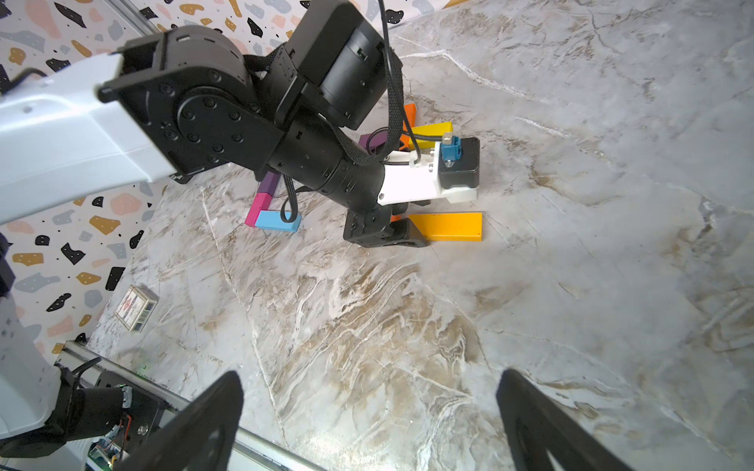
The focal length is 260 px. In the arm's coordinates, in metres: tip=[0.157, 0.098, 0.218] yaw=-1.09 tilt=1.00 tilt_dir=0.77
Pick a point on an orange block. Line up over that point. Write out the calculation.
Orange block: pixel (448, 226)
Where the gripper would land: (459, 382)
Offset right in the image ~ 0.011 m (as if seen from straight overhead; perspective puts the point's pixel left of the landing spot)
Offset up in the image ~ 0.155 m
Image right, in the arm's axes = (cos(yaw), sin(yaw)) = (cos(-1.09), sin(-1.09)) = (0.462, -0.887)
Image up, in the arm's axes = (-sin(yaw), cos(yaw)) = (0.887, 0.462)
Move = offset right * image right + offset up * image up = 0.011 * (0.462, -0.887) + 0.155 * (0.887, 0.462) = (0.143, 0.062) m
Target = tip + move = (0.157, 0.098) + (0.143, 0.062) = (0.300, 0.160) m
Length of the move = sqrt(0.143**2 + 0.062**2) = 0.156 m
Already lined up (within 0.02 m)? 0.156 >= 0.02, so no
